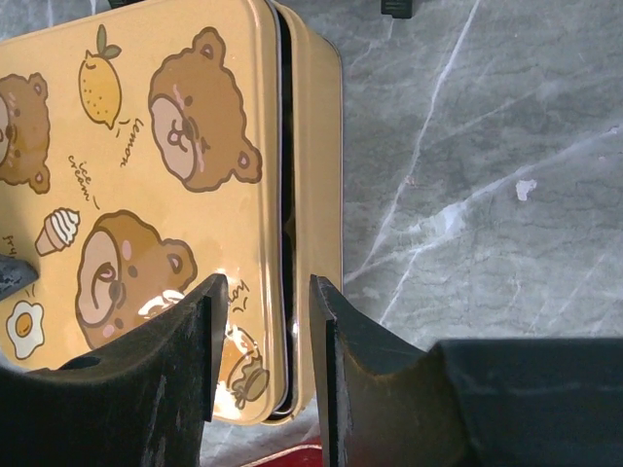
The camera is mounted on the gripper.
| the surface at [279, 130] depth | 6 in |
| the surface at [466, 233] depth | 8 in |
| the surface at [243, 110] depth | 6 in |
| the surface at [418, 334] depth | 9 in |
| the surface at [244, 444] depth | 11 in |
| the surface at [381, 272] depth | 9 in |
